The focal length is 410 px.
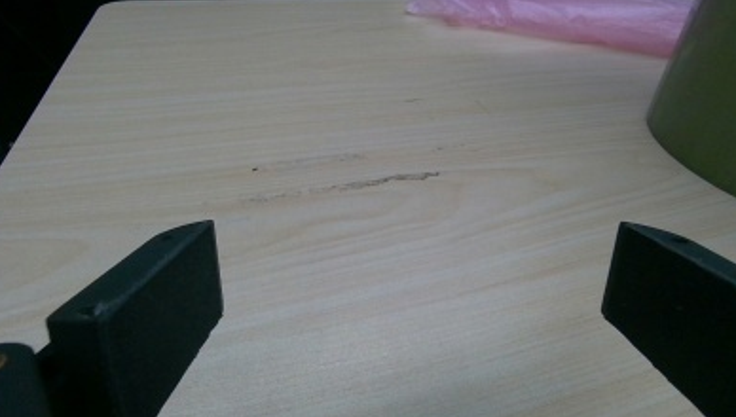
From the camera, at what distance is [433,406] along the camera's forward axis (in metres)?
0.127

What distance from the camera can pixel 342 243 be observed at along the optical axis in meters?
0.178

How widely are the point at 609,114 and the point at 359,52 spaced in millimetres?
195

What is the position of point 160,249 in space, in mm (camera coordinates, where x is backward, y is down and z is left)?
(-75, 7, 38)

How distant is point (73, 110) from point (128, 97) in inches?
1.24

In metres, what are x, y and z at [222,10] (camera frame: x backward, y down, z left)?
(-0.413, -0.199, 0.145)

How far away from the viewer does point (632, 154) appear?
0.789 feet

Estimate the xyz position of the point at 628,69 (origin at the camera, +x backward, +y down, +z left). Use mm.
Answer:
(-343, -118, -222)

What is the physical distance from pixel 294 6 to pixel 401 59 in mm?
169

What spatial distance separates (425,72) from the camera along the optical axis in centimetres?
31.5

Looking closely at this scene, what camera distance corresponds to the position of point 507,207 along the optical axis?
0.652 feet

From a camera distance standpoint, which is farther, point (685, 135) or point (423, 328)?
point (685, 135)

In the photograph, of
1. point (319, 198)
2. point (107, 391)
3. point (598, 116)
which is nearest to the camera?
point (107, 391)

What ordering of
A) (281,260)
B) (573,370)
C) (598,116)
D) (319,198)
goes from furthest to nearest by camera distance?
(598,116) → (319,198) → (281,260) → (573,370)

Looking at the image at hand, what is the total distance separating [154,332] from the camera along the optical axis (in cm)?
6.7

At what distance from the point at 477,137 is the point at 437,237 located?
0.093 meters

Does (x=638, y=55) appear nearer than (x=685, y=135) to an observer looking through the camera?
No

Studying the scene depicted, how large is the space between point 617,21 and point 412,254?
356 millimetres

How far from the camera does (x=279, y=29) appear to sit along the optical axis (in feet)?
1.232

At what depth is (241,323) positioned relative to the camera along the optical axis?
14.7 cm

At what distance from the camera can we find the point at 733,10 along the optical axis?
194mm

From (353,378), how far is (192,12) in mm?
405

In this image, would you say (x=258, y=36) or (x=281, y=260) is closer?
(x=281, y=260)
